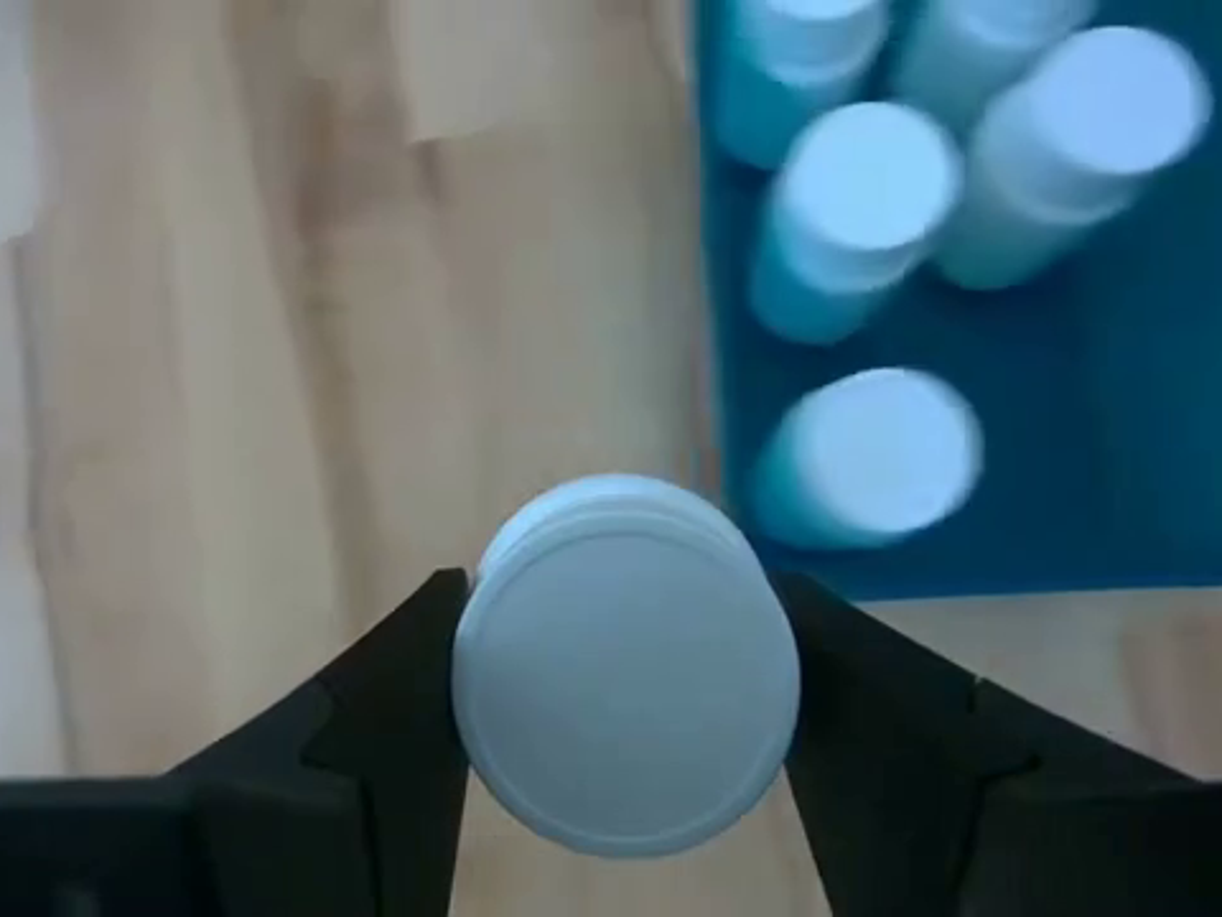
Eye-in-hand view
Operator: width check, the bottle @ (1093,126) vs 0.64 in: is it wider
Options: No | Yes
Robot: Yes
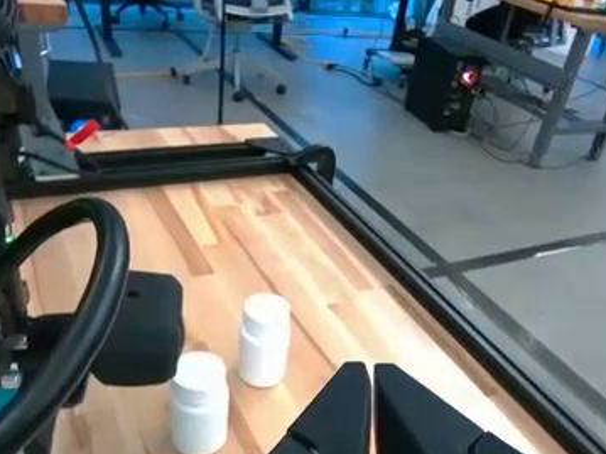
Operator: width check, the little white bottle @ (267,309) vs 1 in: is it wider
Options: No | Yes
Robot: Yes
